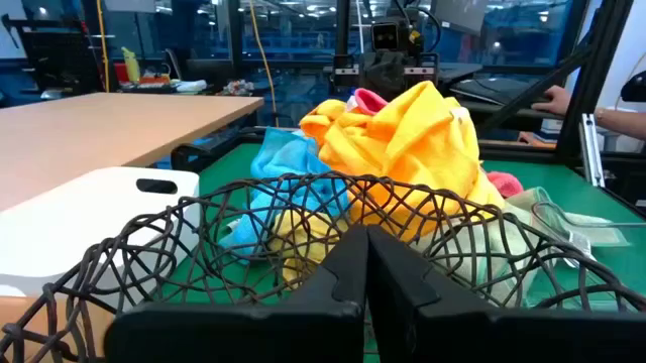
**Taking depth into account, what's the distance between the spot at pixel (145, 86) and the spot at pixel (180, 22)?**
138.2 cm

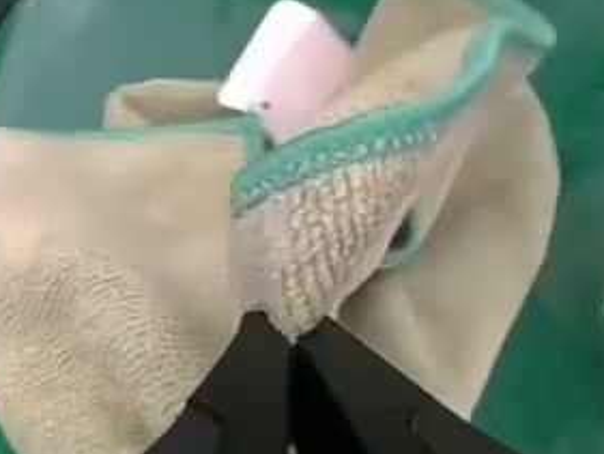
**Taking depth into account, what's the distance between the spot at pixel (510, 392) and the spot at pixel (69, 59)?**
23.5 cm

